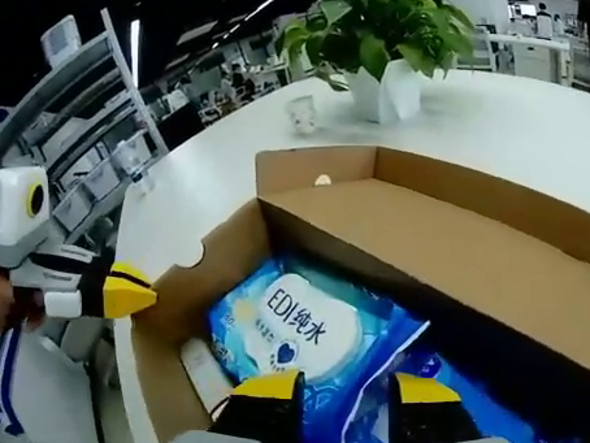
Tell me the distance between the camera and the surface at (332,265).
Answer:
0.185 m
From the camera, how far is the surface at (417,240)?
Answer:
0.153 m
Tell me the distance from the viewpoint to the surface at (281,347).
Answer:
0.167 m
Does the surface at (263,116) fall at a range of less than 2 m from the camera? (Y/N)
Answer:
Y
